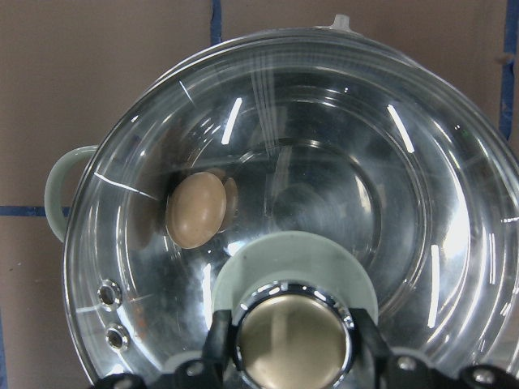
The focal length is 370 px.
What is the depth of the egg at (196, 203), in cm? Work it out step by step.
Real size ≈ 5.3 cm
Edge pixels: (196, 173), (196, 246)
Size in pixels = 246 - 173 = 73 px
Depth = focal length × real size / size in pixels = 370 × 5.3 / 73 = 26.9 cm
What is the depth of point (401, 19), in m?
0.305
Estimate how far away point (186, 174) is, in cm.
27.0
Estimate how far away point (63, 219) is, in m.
0.238
